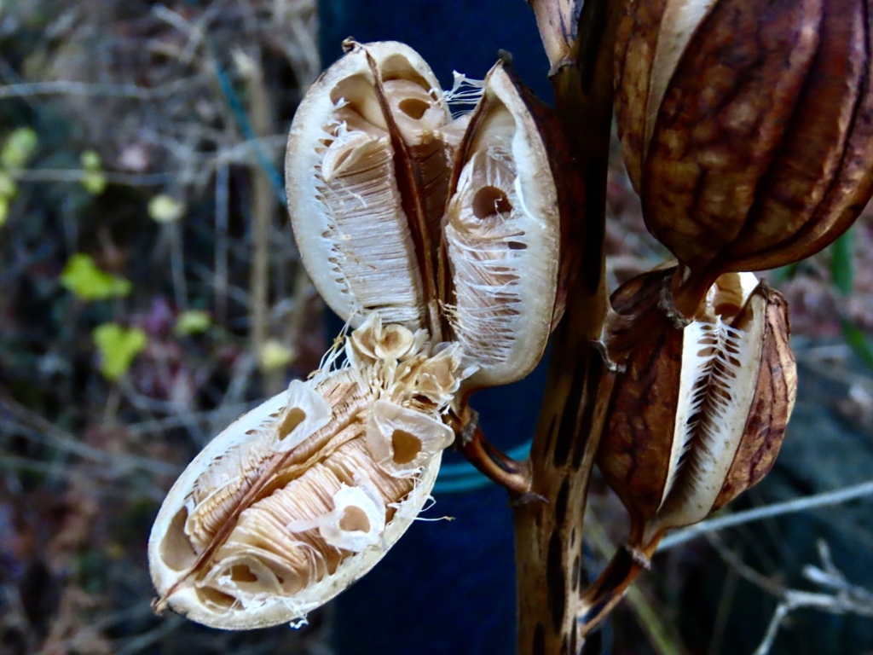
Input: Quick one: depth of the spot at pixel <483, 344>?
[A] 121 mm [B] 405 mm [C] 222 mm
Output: [A]
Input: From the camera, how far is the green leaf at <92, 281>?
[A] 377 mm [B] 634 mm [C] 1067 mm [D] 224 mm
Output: [A]
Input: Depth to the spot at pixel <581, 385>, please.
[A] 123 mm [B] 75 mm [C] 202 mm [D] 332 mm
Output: [A]
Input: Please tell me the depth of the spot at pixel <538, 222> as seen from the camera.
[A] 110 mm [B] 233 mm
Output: [A]
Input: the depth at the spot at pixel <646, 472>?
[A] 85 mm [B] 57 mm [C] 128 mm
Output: [C]
